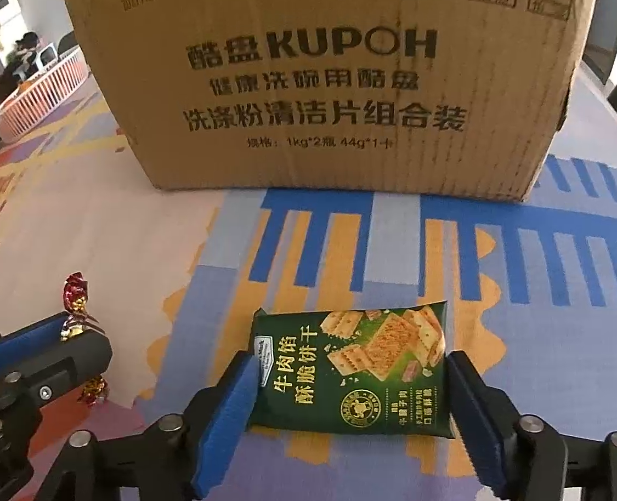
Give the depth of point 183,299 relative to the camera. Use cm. 16.0 cm
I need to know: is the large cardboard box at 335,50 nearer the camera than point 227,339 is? yes
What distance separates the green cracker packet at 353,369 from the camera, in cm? 11.0 cm
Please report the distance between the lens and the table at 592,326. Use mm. 112 mm
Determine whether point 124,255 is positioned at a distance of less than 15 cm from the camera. no
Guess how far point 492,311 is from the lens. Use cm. 12.9 cm
